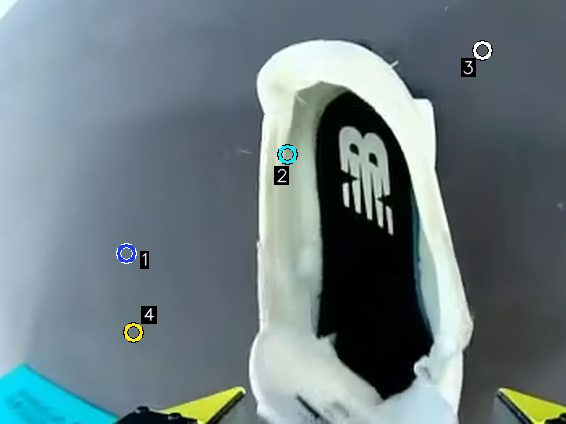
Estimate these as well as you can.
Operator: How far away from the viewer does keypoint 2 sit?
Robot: 0.159 m
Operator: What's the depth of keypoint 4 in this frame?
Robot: 0.308 m
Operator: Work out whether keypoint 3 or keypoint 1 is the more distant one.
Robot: keypoint 1
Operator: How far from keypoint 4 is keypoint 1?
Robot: 0.080 m
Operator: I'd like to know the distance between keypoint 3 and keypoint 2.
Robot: 0.156 m
